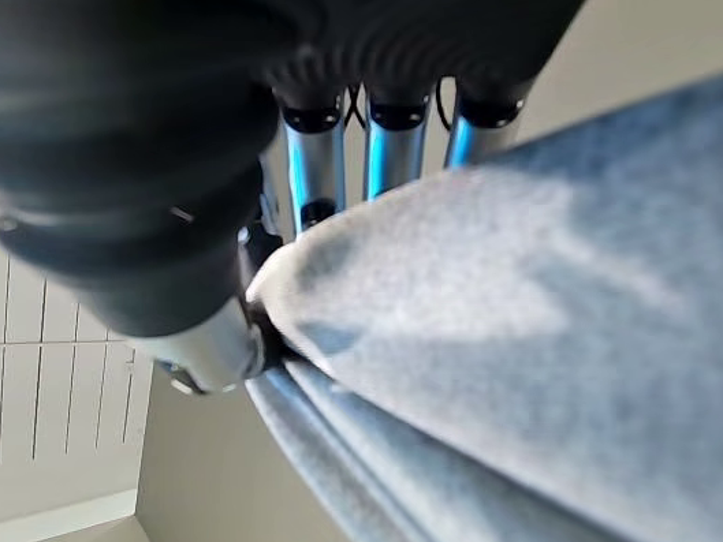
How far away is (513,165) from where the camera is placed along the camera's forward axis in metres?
0.08

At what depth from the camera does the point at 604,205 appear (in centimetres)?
6.8

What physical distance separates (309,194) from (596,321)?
9.9cm

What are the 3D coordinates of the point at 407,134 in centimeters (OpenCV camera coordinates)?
(1.3, -4.0, 13.0)

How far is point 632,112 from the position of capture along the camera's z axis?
0.07 meters

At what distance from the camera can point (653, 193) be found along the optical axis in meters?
0.06

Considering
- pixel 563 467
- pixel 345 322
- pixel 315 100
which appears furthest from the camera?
pixel 315 100

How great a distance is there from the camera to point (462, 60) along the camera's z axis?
8.1 cm

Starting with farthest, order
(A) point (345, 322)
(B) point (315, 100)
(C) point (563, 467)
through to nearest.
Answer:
(B) point (315, 100) → (A) point (345, 322) → (C) point (563, 467)

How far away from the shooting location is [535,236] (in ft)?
0.24

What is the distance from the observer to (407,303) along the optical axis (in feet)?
0.27

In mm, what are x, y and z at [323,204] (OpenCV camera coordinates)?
(-13, -22, 145)

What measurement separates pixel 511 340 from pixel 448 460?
0.02 metres

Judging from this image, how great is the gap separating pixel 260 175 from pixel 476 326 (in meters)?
0.04

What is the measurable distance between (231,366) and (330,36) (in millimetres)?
68

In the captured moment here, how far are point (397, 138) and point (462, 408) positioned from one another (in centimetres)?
8.6

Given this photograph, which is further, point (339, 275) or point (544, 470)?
point (339, 275)

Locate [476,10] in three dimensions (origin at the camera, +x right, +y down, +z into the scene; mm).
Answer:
(17, -39, 68)

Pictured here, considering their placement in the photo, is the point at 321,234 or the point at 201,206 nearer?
the point at 201,206

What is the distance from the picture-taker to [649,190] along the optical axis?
2.55 inches

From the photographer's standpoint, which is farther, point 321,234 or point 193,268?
point 321,234

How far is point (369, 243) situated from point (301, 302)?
2.1cm

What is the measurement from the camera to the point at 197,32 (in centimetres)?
4.8
